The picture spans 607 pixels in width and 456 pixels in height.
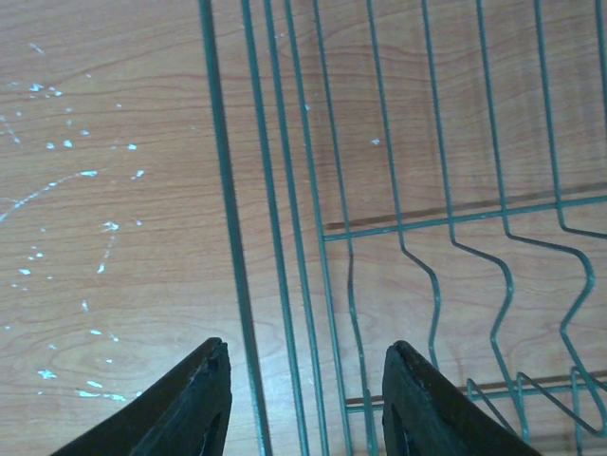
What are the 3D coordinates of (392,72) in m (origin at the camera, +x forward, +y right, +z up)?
(0.227, 0.055, 0.094)

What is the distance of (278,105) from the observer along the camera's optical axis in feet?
0.760

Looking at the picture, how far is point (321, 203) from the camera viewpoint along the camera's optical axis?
0.764 feet

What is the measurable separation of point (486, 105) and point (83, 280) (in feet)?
0.923

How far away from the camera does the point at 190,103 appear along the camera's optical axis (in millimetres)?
237

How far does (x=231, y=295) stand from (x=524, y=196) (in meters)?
0.192

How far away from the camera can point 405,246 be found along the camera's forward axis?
230mm

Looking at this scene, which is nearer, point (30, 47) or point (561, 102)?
point (561, 102)

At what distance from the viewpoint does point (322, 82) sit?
9.07 inches

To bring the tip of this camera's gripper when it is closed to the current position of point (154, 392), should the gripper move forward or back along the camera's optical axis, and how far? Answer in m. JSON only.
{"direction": "back", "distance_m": 0.032}

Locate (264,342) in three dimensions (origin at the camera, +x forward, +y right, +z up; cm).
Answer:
(23.9, -2.5, -7.5)

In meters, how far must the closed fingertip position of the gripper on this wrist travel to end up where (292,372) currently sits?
0.155

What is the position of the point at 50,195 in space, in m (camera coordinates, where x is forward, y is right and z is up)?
(0.246, -0.169, 0.021)

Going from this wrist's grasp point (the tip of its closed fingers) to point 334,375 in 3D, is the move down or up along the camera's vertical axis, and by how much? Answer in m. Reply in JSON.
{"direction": "down", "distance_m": 0.063}

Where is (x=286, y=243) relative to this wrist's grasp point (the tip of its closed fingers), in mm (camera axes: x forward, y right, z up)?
(140, -12, 22)

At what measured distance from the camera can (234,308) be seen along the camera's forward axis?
0.240 metres

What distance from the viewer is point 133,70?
9.42 inches

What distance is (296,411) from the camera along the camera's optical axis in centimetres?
23.8

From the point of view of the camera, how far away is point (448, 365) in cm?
23.1

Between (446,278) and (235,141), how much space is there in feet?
0.517

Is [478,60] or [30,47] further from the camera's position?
[30,47]

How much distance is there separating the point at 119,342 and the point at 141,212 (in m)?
0.089

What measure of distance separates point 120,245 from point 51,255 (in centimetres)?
5.0

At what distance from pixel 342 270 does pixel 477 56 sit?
6.06 inches
